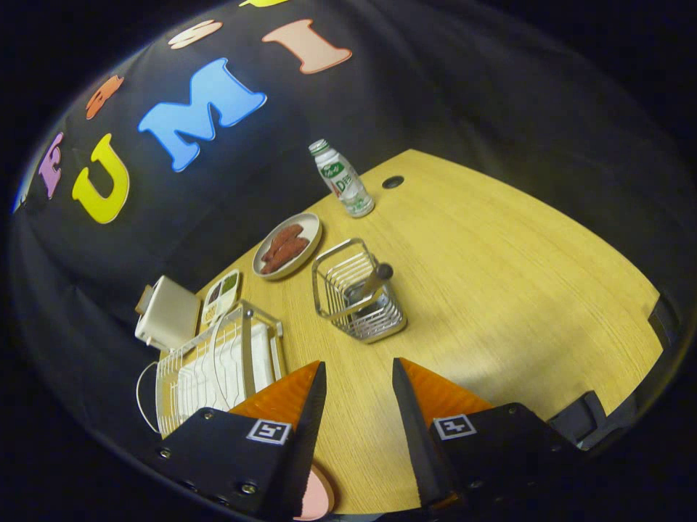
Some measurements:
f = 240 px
**I want to know how far point (548, 238) is from point (226, 176). Report lengths in inches. Roughly is fine.**
29

**I want to know how far point (293, 404) is from point (229, 127). Report lengths in inches. Roughly is fine.**
28

**I want to know how far point (364, 403) is from point (331, 249). Report lengths in inches. Roughly is fine.**
8

